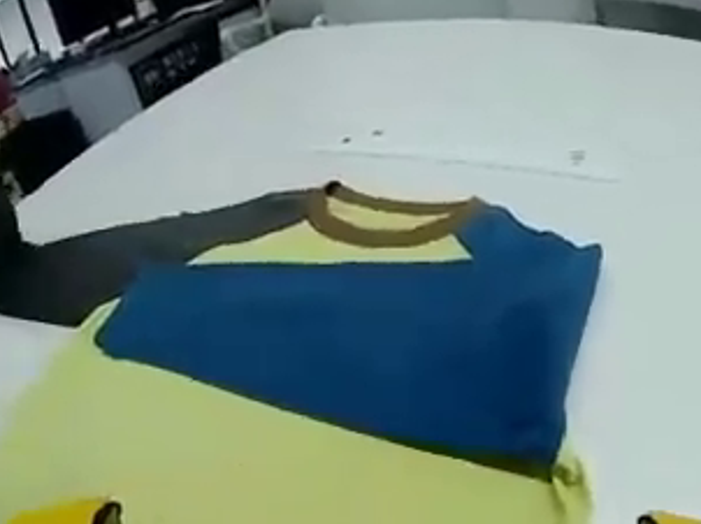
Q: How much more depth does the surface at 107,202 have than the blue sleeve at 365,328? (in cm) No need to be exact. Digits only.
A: 24
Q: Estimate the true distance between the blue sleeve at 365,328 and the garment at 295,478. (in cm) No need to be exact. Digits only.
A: 10
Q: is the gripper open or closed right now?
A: It looks open, with the two yellow tips far apart at the bottom corners.
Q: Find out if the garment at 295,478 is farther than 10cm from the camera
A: Yes.
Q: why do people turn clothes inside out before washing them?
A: It helps protect the outer side from fading and wear.
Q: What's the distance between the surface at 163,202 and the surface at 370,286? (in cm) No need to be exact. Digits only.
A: 27
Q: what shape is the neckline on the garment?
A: a flattened oval ring
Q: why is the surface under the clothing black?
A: It isn't black, the surface under the clothing is white.
